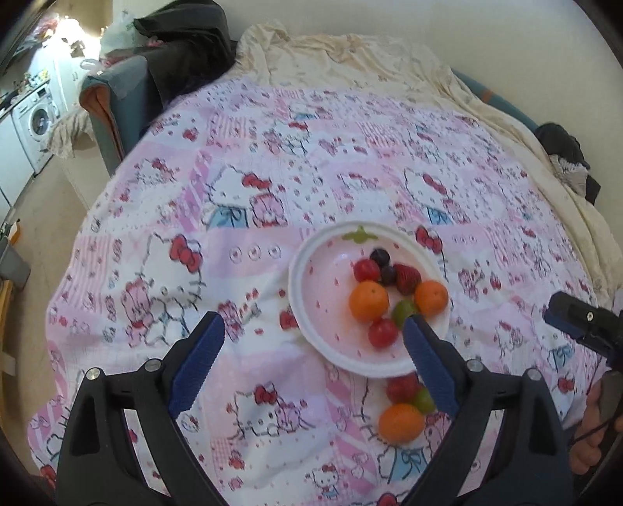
Question: Identify the one closer to the camera: the cream sheet at 351,58 or the strawberry at 407,277.
Answer: strawberry

Question: the depth at the white plate at 312,308 in cm?
Answer: 25.5

Question: Please report how much more distance separates the camera from the spot at 402,94 than from the bedspread at 272,164. (in cm)
Answer: 47.1

Question: Let me know whether the spot at 271,278 is farther from the camera than 44 centimetres. Return a boolean.
Answer: false

